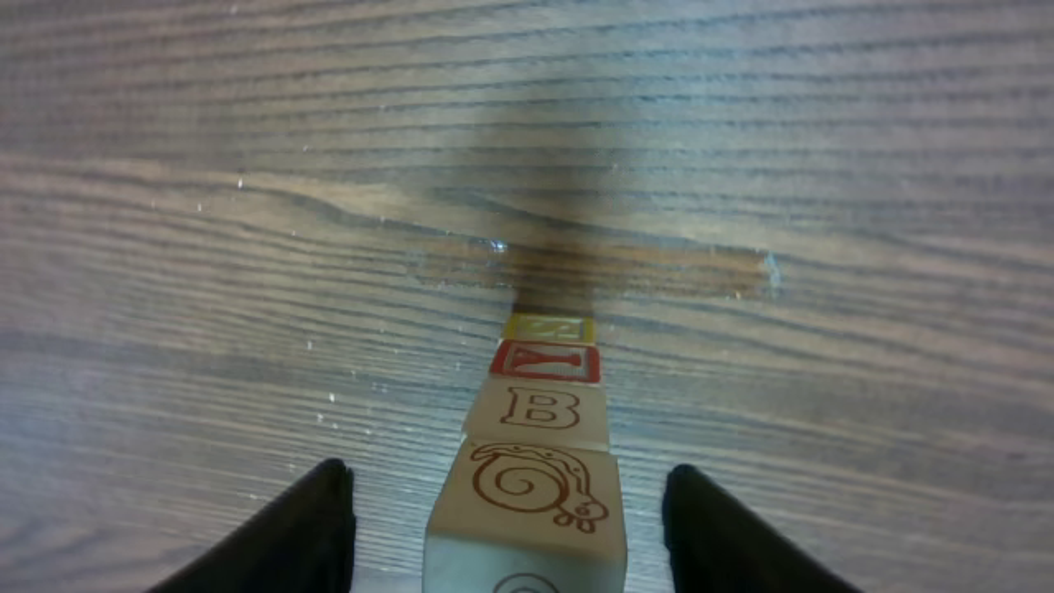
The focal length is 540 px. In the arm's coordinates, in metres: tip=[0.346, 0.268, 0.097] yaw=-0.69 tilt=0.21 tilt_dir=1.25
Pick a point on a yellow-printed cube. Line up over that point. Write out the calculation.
Yellow-printed cube: at (544, 328)
Spot straight below the gripper: (521, 490)
Offset right in the image ≈ -0.001 m
Offset up in the image ≈ 0.002 m
Image right, in the arm's axes = (cos(yaw), sin(yaw)) = (cos(-0.69), sin(-0.69)) = (0.771, -0.637)
Image up, in the arm's axes = (-sin(yaw), cos(yaw)) = (0.637, 0.771)
Move = offset right × image right + offset up × image up = -0.001 × (0.771, -0.637) + 0.002 × (0.637, 0.771) = (0.001, 0.002) m
Target = tip + move = (0.346, 0.268) + (0.001, 0.002) = (0.347, 0.270) m
Distance to move = √(0.001² + 0.002²) = 0.002 m
Already lined up (within 0.02 m)? 0.002 < 0.02, so yes
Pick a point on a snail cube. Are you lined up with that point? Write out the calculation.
Snail cube: at (524, 534)
Spot straight below the gripper: (521, 490)
Offset right in the image ≈ 0.002 m
Offset up in the image ≈ 0.003 m
Image right, in the arm's axes = (cos(yaw), sin(yaw)) = (cos(-0.69), sin(-0.69)) = (0.771, -0.637)
Image up, in the arm's axes = (-sin(yaw), cos(yaw)) = (0.637, 0.771)
Move = offset right × image right + offset up × image up = 0.002 × (0.771, -0.637) + 0.003 × (0.637, 0.771) = (0.003, 0.001) m
Target = tip + move = (0.346, 0.268) + (0.003, 0.001) = (0.349, 0.269) m
Distance to move = √(0.003² + 0.001²) = 0.003 m
Lined up (within 0.02 m)? 0.003 < 0.02, so yes
